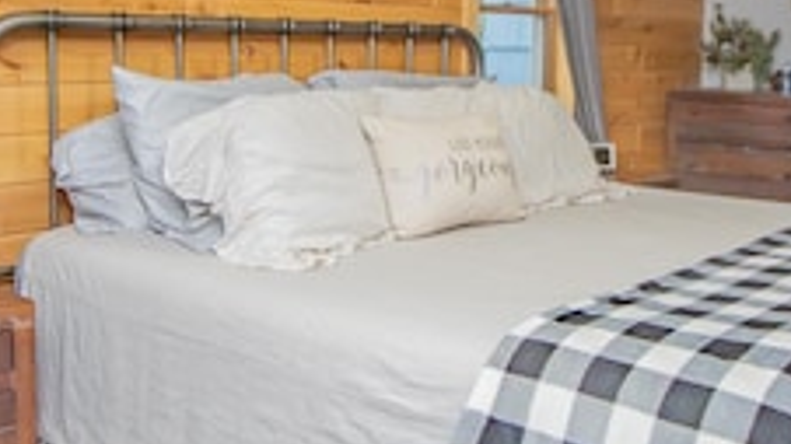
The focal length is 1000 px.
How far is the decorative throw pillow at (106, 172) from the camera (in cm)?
251.2
